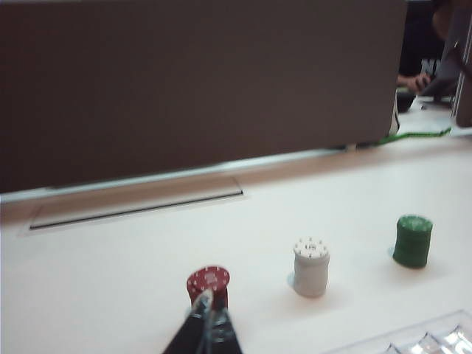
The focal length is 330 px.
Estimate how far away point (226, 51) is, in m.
0.653
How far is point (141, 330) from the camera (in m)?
0.357
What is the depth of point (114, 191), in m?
0.690
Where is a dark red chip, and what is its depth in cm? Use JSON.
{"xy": [212, 276], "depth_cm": 34.7}
